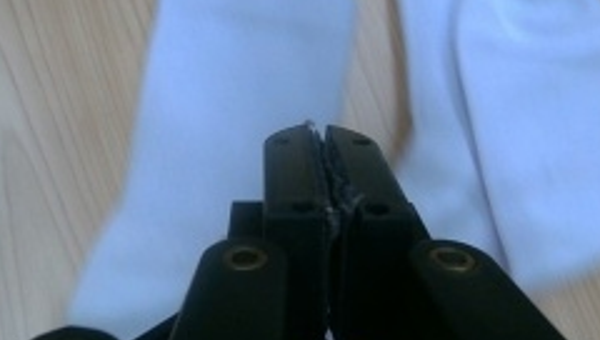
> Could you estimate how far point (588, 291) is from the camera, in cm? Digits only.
21.6
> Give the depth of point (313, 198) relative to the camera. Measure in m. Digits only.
0.084
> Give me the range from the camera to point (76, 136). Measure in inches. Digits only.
7.1
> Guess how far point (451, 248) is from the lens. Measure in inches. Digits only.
3.0
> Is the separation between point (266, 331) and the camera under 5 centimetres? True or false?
false
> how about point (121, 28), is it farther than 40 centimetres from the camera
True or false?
false
